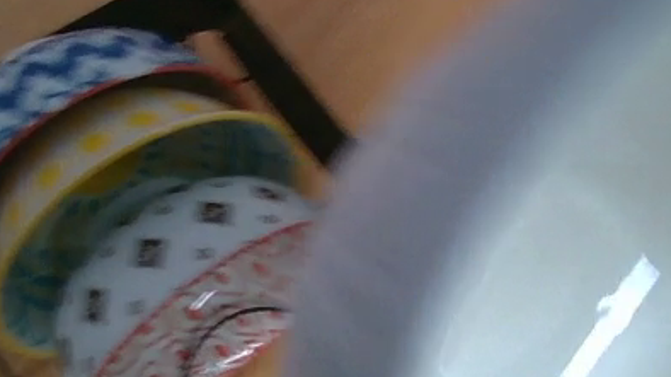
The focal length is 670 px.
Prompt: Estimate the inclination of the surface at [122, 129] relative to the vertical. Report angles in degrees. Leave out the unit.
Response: 68

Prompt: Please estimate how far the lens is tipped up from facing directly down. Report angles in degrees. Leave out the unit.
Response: 19

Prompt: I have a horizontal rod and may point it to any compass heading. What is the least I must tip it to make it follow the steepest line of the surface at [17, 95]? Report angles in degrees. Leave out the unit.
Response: 25

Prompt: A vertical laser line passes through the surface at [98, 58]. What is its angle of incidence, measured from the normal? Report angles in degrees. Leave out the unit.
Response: 28

